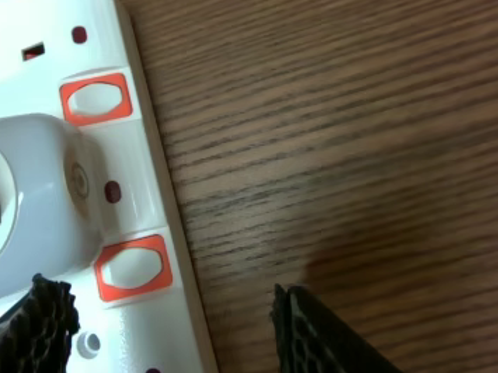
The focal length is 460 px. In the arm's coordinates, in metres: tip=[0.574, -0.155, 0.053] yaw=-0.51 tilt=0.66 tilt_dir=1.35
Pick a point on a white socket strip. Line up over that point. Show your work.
White socket strip: pixel (41, 44)
Where the gripper would land: (221, 280)
Error right in the picture: about -0.058 m
Error up in the picture: about 0.079 m
Picture right, in the arm's axes = (cos(yaw), sin(yaw)) = (cos(-0.51), sin(-0.51)) = (0.873, -0.488)
Picture up, in the arm's axes = (-sin(yaw), cos(yaw)) = (0.488, 0.873)
Move = error right * picture right + error up * picture up = -0.058 * (0.873, -0.488) + 0.079 * (0.488, 0.873) = (-0.012, 0.097) m
Target = tip + move = (0.574, -0.155) + (-0.012, 0.097) = (0.562, -0.058) m
Length of the move = sqrt((-0.012)^2 + 0.097^2) = 0.098 m
Lined up before the move (within 0.02 m)? 0.098 >= 0.02, so no
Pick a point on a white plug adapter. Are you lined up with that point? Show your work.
White plug adapter: pixel (20, 159)
Where the gripper would land: (221, 280)
Error right in the picture: about -0.041 m
Error up in the picture: about 0.033 m
Picture right, in the arm's axes = (cos(yaw), sin(yaw)) = (cos(-0.51), sin(-0.51)) = (0.873, -0.488)
Picture up, in the arm's axes = (-sin(yaw), cos(yaw)) = (0.488, 0.873)
Move = error right * picture right + error up * picture up = -0.041 * (0.873, -0.488) + 0.033 * (0.488, 0.873) = (-0.020, 0.049) m
Target = tip + move = (0.574, -0.155) + (-0.020, 0.049) = (0.554, -0.106) m
Length of the move = sqrt((-0.020)^2 + 0.049^2) = 0.053 m
Lined up (within 0.02 m)? 0.053 >= 0.02, so no
